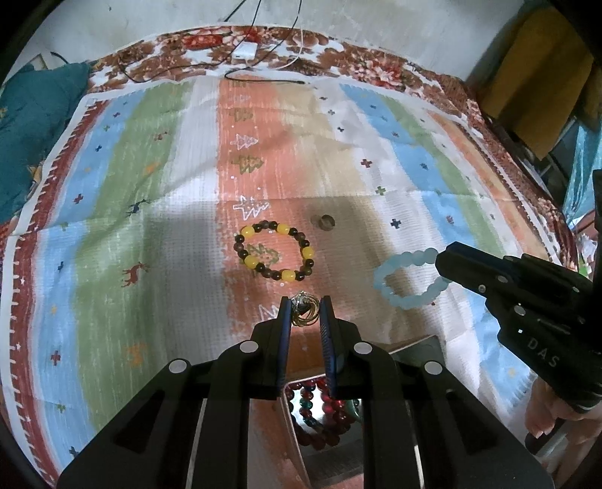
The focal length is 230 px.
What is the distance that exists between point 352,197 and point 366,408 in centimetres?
28.7

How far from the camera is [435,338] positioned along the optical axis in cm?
16.8

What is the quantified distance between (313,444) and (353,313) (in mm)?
142

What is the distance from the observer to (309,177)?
0.310 m

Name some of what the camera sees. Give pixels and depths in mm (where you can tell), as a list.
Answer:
- yellow-brown box (542, 87)
- yellow-and-dark bead bracelet (274, 253)
- small gold wire ornament (307, 315)
- small brownish ring (326, 222)
- striped cloth (151, 226): 220 mm
- open jewelry box (414, 348): 164 mm

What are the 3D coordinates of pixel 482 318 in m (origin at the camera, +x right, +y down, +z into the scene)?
(0.271, 0.107, 0.266)

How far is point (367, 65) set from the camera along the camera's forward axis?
0.611 metres

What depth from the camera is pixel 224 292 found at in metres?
0.213

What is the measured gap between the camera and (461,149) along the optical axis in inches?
21.28

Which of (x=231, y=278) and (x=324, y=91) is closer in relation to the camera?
(x=231, y=278)

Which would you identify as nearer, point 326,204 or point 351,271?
point 351,271

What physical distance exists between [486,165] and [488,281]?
0.751 metres

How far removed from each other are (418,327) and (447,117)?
33.36 inches

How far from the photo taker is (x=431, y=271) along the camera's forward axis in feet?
0.926

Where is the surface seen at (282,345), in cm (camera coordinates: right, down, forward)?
(-0.9, 3.7, 8.4)

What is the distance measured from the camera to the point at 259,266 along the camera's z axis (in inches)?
9.22

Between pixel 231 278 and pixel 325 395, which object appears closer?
pixel 325 395

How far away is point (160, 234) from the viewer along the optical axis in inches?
8.72
